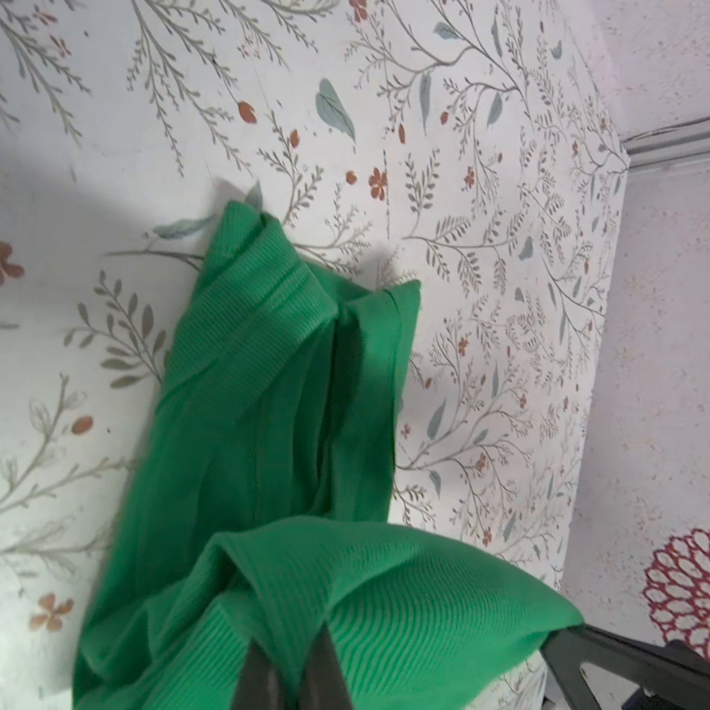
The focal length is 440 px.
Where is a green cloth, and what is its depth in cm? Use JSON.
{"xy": [293, 340], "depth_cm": 19.5}
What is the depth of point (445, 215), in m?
0.291
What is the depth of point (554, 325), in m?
0.434
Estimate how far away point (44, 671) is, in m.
0.157
